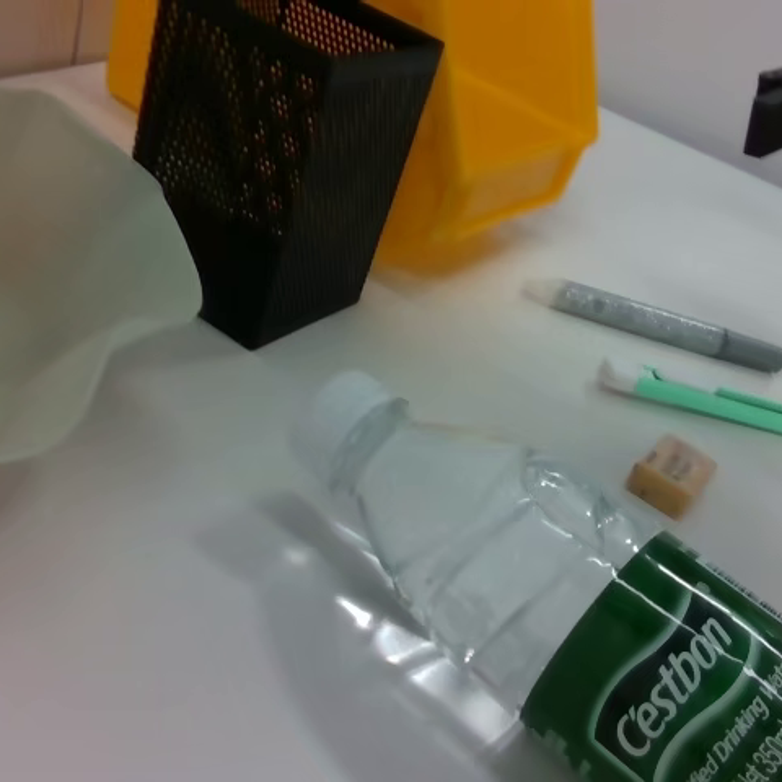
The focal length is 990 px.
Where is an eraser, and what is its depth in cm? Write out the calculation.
Pixel: (670, 471)
Edge pixels: (643, 458), (700, 493)
Apparent span = √((700 - 643)² + (493 - 458)²) = 67 px
Actual span ≈ 2.3 cm
Distance = focal length × actual span / apparent span = 990 × 2.3 / 67 = 34.0 cm
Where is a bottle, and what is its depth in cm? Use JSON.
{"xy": [574, 603], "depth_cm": 23.0}
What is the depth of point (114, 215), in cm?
31.3
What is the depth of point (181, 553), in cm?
27.0
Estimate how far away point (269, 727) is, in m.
0.235
